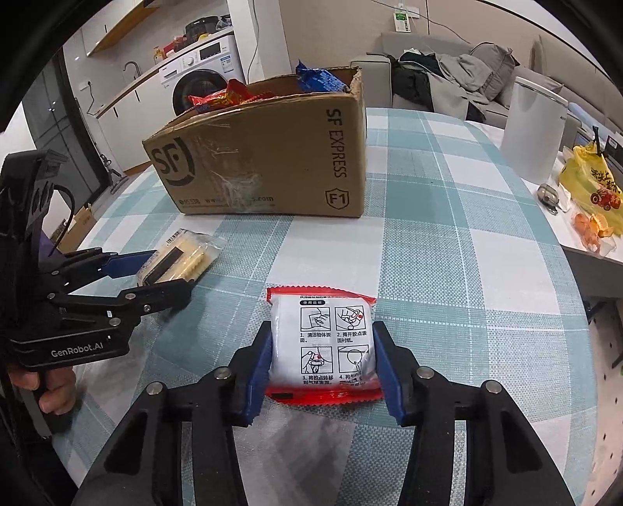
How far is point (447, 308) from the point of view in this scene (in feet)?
0.486

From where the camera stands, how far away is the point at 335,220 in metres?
0.214

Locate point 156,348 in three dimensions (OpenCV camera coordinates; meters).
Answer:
(-0.138, 0.066, 0.156)

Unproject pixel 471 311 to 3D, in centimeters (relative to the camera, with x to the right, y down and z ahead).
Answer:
(10.5, 3.0, 14.3)

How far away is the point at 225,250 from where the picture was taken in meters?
0.210

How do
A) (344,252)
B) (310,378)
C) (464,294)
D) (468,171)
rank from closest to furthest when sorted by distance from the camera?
(310,378) → (464,294) → (344,252) → (468,171)

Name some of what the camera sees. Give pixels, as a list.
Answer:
- tall white canister (534,129)
- yellow plastic bag (592,183)

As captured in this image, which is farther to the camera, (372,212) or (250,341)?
(372,212)

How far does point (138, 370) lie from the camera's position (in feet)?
0.471

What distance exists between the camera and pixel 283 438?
0.367 feet

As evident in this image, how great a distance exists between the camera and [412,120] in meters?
0.373

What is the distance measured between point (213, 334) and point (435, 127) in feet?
1.512

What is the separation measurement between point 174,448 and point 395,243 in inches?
7.59

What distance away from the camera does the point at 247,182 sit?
0.645ft

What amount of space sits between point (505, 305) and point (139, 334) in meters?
0.308

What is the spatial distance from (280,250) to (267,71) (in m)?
1.773

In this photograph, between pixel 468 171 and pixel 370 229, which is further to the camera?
pixel 468 171

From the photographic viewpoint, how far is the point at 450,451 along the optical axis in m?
0.041
